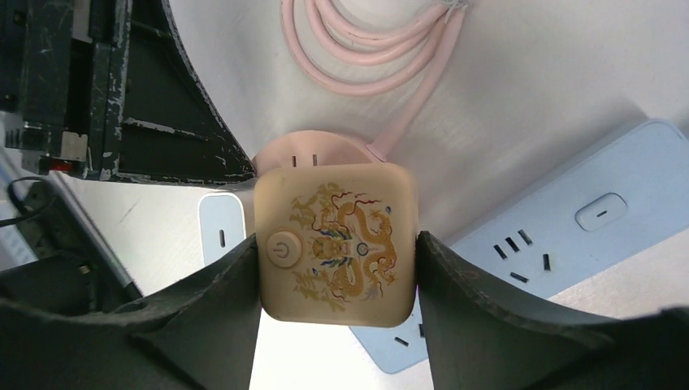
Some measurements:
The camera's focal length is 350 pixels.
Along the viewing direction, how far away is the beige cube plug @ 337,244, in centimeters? The beige cube plug @ 337,244 lies at roughly 11.4 cm from the camera.
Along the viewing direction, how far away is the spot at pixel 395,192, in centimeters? The spot at pixel 395,192 lies at roughly 11.2 cm from the camera.
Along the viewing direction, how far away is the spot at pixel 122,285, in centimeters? The spot at pixel 122,285 lies at roughly 30.1 cm from the camera.
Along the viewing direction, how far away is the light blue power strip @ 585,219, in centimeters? The light blue power strip @ 585,219 lies at roughly 14.5 cm from the camera.
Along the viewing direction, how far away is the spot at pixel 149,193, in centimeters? The spot at pixel 149,193 lies at roughly 26.8 cm from the camera.
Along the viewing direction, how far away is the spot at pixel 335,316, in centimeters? The spot at pixel 335,316 lies at roughly 11.3 cm from the camera.
